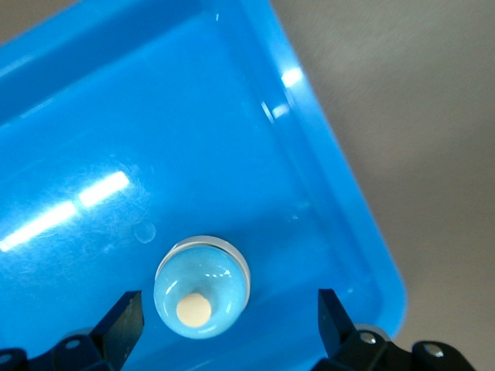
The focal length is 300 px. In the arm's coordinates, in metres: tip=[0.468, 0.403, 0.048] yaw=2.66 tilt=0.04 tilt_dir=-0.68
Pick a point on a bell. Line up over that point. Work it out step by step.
Bell: at (202, 288)
Where the gripper would land: (233, 278)
Error right in the image ≈ -0.019 m
Error up in the image ≈ -0.003 m
Image right, in the arm's axes = (cos(yaw), sin(yaw)) = (cos(2.66), sin(2.66)) = (-0.886, 0.463)
Image up, in the arm's axes = (-sin(yaw), cos(yaw)) = (-0.463, -0.886)
Move = error right * image right + error up * image up = -0.019 * (-0.886, 0.463) + (-0.003) * (-0.463, -0.886) = (0.018, -0.006) m
New position = tip + move = (0.468, 0.403) + (0.018, -0.006) = (0.486, 0.397) m
Distance to move = sqrt(0.018^2 + (-0.006)^2) = 0.019 m
Lined up before the move (within 0.02 m)? 0.019 < 0.02, so yes
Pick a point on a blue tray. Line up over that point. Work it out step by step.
Blue tray: at (70, 116)
Where the gripper would land: (233, 278)
Error right in the image ≈ -0.110 m
Error up in the image ≈ 0.104 m
Image right, in the arm's axes = (cos(yaw), sin(yaw)) = (cos(2.66), sin(2.66)) = (-0.886, 0.463)
Image up, in the arm's axes = (-sin(yaw), cos(yaw)) = (-0.463, -0.886)
Move = error right * image right + error up * image up = -0.110 * (-0.886, 0.463) + 0.104 * (-0.463, -0.886) = (0.049, -0.143) m
New position = tip + move = (0.468, 0.403) + (0.049, -0.143) = (0.517, 0.260) m
Distance to move = sqrt(0.049^2 + (-0.143)^2) = 0.151 m
Lined up before the move (within 0.02 m)? 0.151 >= 0.02, so no
